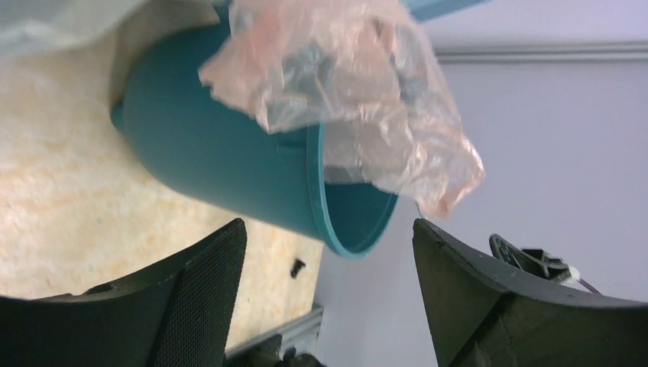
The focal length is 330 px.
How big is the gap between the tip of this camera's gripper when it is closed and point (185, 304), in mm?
74

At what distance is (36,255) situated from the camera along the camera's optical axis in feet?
1.032

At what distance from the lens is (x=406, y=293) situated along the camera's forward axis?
0.841 meters

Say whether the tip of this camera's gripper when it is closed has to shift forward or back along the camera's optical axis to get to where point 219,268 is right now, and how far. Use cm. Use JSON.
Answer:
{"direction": "back", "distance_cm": 3.7}

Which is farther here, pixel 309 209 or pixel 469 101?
pixel 469 101

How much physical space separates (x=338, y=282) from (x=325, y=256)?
0.081 metres

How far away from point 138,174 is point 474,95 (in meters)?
0.762

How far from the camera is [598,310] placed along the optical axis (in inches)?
1.79

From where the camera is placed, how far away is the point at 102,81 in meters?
0.343

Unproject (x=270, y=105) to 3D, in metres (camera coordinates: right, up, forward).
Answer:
(-0.032, 0.042, 0.180)

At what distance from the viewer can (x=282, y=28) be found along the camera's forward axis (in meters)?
0.169

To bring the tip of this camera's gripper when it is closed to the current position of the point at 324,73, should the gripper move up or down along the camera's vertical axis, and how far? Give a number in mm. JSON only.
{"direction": "up", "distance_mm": 83}

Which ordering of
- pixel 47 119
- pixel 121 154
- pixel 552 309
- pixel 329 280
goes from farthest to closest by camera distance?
pixel 329 280, pixel 121 154, pixel 47 119, pixel 552 309

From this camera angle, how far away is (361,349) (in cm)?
87.7

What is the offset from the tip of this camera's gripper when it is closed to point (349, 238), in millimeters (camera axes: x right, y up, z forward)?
(22, -40, 212)

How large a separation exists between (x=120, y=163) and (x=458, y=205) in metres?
0.713

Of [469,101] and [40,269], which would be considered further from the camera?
[469,101]

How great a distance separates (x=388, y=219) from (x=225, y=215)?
11.00 inches

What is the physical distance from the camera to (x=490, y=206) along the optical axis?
78.1 centimetres

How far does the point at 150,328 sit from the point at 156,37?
411 mm

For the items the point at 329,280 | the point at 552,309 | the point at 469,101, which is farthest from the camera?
the point at 329,280

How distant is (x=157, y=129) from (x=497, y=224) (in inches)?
28.99

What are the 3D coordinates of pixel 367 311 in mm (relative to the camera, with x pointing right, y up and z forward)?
(101, -342, 882)

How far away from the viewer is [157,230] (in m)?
0.429

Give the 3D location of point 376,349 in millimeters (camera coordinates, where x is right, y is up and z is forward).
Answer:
(123, -433, 859)

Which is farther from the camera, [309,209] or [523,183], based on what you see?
[523,183]

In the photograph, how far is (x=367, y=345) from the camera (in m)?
0.871
